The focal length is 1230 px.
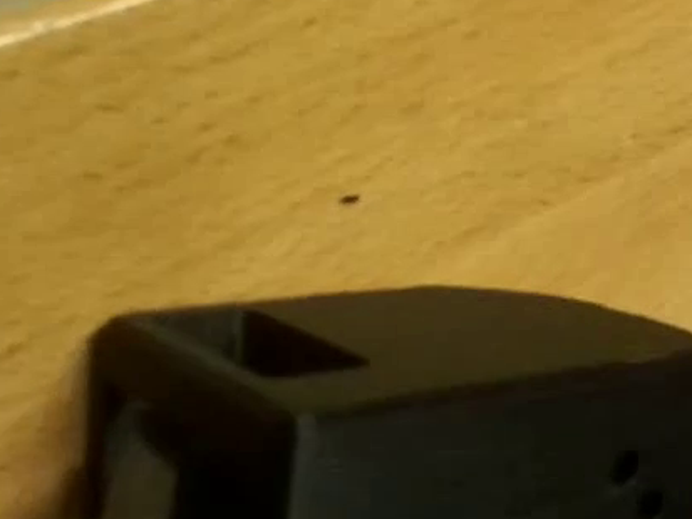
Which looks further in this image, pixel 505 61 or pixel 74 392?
pixel 505 61

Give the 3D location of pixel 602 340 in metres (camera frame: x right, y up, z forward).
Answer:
(0.036, -0.011, 0.173)

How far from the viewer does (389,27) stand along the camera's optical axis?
0.181 m

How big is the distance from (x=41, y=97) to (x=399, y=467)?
6.2 cm

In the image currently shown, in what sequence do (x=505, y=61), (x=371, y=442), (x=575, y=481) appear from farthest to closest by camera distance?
(x=505, y=61) → (x=575, y=481) → (x=371, y=442)

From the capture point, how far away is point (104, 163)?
0.157 metres

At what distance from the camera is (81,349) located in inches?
6.37

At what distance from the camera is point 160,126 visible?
6.34 inches

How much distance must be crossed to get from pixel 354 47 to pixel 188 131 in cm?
3.0

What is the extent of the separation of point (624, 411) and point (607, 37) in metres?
0.077

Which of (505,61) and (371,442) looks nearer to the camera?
(371,442)

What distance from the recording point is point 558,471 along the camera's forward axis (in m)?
0.158

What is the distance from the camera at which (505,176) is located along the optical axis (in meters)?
0.206

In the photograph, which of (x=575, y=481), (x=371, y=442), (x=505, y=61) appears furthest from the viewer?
(x=505, y=61)

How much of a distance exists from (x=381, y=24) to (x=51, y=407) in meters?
0.072

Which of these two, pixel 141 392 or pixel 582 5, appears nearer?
pixel 141 392

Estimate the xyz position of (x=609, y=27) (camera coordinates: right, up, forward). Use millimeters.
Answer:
(45, 40, 213)

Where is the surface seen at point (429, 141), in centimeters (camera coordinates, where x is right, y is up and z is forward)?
(1.3, 1.8, 19.3)

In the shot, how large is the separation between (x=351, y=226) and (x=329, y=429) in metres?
0.057

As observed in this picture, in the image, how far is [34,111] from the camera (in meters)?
0.149

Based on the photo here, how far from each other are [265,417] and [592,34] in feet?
0.344

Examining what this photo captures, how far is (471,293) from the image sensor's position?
0.645 feet

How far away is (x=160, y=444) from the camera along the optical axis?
14.3 centimetres
